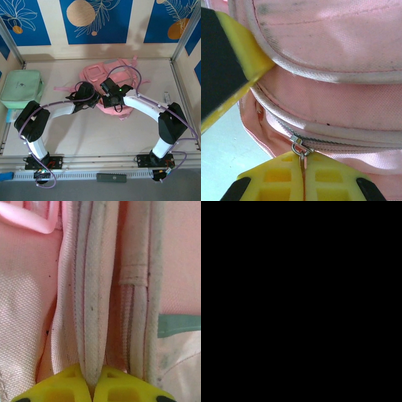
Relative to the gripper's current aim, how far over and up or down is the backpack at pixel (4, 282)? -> The move is 3.9 cm to the left and 4.2 cm up.
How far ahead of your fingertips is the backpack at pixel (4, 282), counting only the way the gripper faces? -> 1.1 cm along the approach axis.
